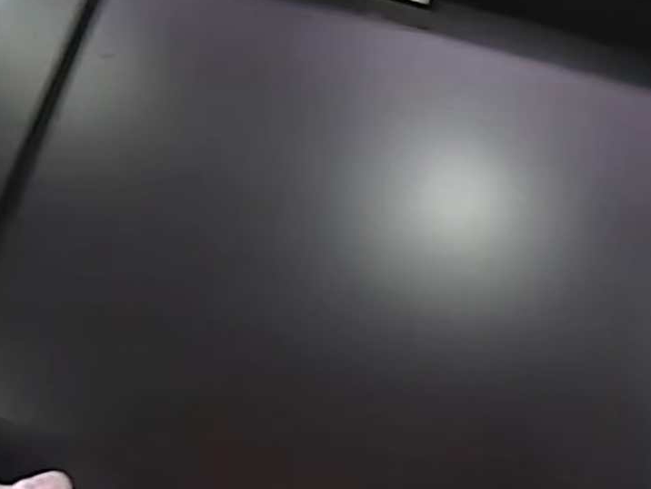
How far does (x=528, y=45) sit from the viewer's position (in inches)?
25.87

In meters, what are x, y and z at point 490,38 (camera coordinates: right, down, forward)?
(0.157, -0.193, 0.669)

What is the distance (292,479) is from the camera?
2.128 feet

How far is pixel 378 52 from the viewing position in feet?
2.27

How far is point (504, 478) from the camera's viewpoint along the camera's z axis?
25.03 inches

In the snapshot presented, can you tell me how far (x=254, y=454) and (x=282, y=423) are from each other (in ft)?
0.12

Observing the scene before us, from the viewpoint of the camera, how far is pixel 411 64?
2.276 ft

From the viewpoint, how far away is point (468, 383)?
26.70 inches

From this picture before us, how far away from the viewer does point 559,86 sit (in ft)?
2.14

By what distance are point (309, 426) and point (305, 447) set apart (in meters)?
0.02

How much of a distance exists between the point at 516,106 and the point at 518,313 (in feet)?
0.66

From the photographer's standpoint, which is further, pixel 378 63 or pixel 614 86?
pixel 378 63

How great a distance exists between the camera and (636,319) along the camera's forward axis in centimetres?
61.4

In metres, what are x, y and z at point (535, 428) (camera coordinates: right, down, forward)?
(0.195, 0.170, 0.641)

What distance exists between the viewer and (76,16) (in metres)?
0.65

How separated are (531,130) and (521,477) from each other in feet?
1.06

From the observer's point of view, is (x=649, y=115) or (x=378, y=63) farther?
(x=378, y=63)

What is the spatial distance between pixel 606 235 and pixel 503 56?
7.64 inches

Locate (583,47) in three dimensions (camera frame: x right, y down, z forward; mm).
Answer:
(235, -177, 634)

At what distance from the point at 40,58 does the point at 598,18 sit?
48.3 centimetres
